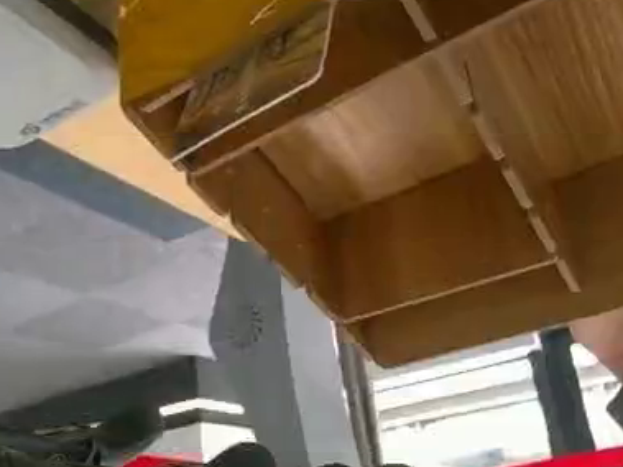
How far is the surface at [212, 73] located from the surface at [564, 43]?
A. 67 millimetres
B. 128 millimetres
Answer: B
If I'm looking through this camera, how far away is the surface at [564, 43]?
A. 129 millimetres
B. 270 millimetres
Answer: B
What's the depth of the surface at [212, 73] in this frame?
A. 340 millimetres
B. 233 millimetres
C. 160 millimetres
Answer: B
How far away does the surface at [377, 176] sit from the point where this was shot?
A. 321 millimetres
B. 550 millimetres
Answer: A
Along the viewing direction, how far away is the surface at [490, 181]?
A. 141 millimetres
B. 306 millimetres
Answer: B
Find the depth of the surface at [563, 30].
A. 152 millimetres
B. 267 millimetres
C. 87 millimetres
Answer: B
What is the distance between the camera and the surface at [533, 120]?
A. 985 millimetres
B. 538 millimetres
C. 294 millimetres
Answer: C
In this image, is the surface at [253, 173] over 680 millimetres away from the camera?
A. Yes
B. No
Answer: B
